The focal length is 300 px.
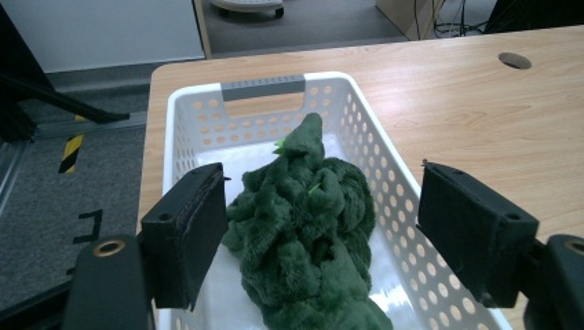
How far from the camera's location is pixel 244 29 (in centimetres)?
163.4

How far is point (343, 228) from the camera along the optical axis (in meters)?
0.228

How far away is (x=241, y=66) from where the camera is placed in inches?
16.76

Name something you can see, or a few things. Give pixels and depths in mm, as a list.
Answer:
- white perforated plastic basket (386, 172): 239 mm
- crumpled dark green plush cloth (303, 234): 174 mm

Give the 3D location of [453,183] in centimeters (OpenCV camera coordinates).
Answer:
(4.6, 0.5, 8.3)

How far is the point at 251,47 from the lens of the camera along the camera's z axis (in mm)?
1516

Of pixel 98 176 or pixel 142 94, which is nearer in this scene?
pixel 98 176

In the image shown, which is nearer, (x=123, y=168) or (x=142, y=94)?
(x=123, y=168)

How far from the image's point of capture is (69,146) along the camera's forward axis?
3.634ft

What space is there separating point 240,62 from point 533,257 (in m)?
0.423

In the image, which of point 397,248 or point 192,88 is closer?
point 397,248

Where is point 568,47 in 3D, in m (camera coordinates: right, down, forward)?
(0.466, -0.197, 0.499)

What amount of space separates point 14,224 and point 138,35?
829 mm

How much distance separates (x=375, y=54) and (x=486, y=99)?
0.169 m

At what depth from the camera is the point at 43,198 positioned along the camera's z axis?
3.158 feet

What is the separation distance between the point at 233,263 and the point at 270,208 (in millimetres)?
94

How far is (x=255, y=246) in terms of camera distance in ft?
0.532

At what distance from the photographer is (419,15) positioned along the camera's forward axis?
1.525 meters
